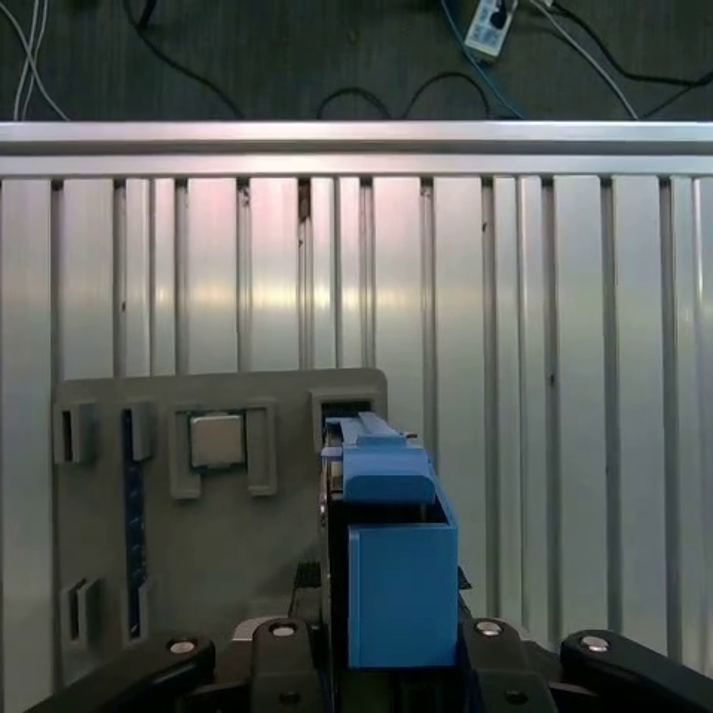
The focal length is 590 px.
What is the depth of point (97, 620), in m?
0.360
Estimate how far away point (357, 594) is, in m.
0.110
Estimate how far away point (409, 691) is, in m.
0.111
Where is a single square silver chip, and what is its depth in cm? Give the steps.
Pixel: (216, 438)
Edge pixels: (190, 441), (244, 441)
Apparent size = 244 − 190 = 54 px
Actual size ≈ 3.2 cm
Depth = focal length × actual size ÷ apparent size = 590 × 3.2 ÷ 54 = 35.0 cm
